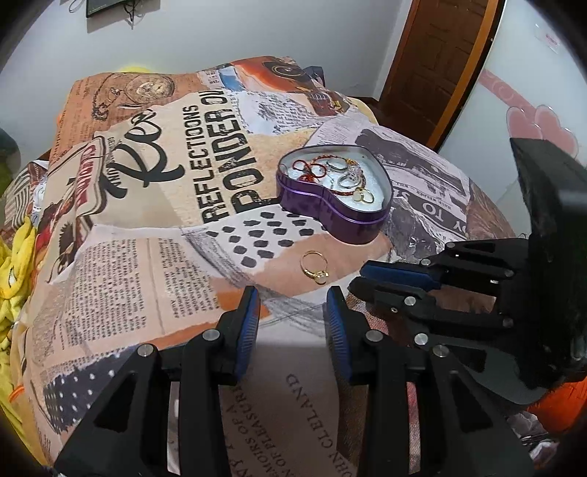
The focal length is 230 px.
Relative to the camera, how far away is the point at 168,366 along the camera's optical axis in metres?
0.063

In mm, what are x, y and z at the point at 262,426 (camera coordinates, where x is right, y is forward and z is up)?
(-15, 78, -90)

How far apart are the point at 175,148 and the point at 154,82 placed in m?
0.373

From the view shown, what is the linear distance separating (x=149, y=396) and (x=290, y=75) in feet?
2.483

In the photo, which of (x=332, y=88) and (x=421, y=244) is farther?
(x=332, y=88)

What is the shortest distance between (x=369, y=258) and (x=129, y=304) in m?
0.170

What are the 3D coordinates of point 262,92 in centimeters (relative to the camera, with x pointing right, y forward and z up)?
(-5.5, 33.7, 25.4)

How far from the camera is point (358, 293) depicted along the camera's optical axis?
15.0cm

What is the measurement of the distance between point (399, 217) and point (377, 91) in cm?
225.7

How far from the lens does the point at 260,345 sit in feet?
0.342

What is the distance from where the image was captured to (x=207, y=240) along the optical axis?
164 millimetres

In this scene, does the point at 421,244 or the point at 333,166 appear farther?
the point at 333,166

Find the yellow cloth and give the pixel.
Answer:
(11, 264)

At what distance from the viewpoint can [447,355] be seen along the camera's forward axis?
0.060 metres

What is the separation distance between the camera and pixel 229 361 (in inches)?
2.70

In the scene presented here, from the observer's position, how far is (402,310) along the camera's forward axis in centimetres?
11.3

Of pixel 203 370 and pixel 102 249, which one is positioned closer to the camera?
pixel 203 370

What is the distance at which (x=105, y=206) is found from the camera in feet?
0.480
